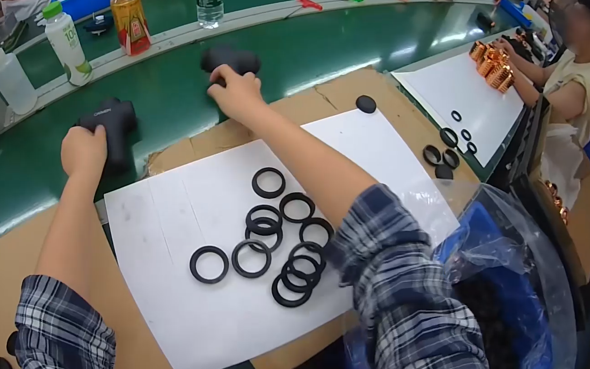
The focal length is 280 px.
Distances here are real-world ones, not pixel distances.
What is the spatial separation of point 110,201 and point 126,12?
15.11 inches

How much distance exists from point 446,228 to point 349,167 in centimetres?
25.4

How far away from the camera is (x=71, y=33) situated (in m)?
0.334

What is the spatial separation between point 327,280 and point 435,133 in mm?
395

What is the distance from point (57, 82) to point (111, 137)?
11.09 inches

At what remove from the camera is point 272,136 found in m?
0.344

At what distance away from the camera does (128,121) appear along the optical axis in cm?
39.3

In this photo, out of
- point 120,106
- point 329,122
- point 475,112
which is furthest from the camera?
point 475,112

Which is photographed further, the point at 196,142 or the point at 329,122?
the point at 329,122

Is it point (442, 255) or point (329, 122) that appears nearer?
point (442, 255)

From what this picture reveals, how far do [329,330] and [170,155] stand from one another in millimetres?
347

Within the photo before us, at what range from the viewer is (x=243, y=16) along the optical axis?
62.0 centimetres

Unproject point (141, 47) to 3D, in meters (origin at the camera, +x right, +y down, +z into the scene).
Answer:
(-0.332, -0.308, 0.497)

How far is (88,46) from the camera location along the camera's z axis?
0.537m

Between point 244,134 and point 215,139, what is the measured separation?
0.049 m

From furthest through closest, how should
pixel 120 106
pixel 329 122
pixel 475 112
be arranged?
1. pixel 475 112
2. pixel 329 122
3. pixel 120 106

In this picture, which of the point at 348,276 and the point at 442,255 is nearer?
the point at 348,276

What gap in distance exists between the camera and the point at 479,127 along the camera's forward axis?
58.9 cm

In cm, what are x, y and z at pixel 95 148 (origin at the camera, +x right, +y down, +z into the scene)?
(-27.2, -4.8, 31.0)

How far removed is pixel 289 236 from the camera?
0.371 m

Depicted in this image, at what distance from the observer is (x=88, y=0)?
54.1cm

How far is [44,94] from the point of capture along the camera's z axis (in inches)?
15.90

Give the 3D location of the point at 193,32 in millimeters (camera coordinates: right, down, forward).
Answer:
(-233, -370, 569)
